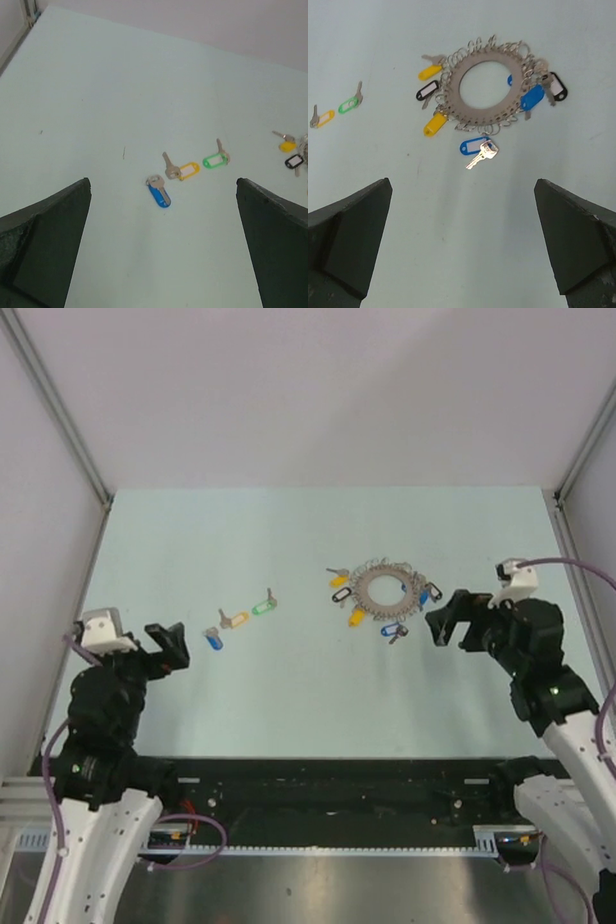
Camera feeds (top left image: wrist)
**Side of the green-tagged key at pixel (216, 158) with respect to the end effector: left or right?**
Right

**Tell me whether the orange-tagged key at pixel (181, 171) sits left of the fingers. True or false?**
False

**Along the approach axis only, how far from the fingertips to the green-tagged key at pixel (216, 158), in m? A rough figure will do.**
0.21 m

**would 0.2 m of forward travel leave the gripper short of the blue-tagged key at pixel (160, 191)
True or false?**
False

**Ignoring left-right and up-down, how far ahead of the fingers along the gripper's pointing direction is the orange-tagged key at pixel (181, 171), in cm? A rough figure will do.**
17 cm

